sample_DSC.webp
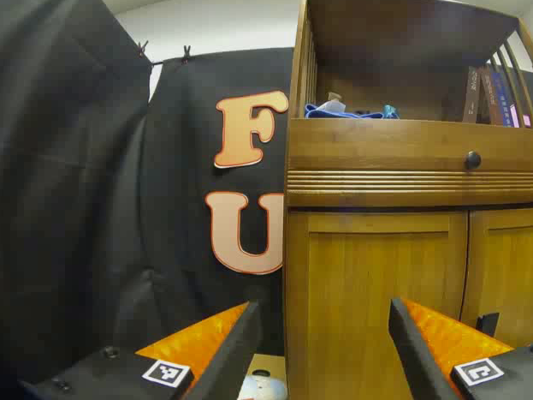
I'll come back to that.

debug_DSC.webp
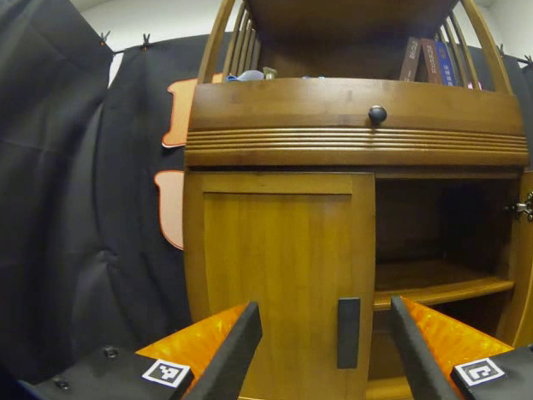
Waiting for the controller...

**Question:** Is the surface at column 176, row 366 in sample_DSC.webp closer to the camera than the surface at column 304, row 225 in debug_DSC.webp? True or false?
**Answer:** True

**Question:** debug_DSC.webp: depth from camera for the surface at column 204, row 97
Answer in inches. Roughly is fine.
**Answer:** 16 inches

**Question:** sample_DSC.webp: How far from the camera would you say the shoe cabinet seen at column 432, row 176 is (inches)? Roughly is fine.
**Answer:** 14 inches

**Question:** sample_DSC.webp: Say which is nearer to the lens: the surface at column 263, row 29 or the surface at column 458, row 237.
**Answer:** The surface at column 458, row 237

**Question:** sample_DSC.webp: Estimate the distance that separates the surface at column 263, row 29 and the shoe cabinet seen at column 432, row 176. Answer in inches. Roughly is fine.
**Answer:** 81 inches

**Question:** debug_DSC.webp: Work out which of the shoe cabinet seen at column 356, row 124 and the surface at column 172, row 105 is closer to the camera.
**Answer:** The shoe cabinet seen at column 356, row 124

